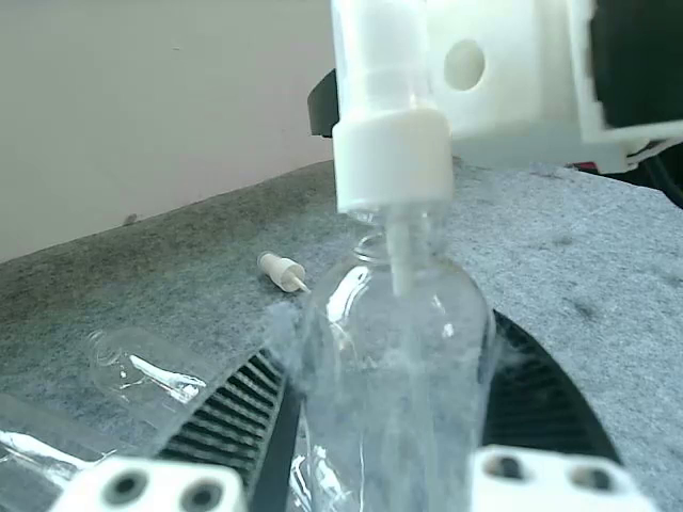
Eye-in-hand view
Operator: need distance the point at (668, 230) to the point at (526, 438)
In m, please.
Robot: 0.58 m
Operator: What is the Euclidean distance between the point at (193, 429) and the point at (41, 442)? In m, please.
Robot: 0.24 m
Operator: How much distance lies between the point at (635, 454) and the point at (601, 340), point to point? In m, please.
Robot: 0.11 m
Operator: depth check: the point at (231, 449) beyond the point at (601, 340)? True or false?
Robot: false
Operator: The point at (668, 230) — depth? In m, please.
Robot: 0.54 m
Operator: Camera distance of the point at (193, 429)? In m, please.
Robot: 0.09 m
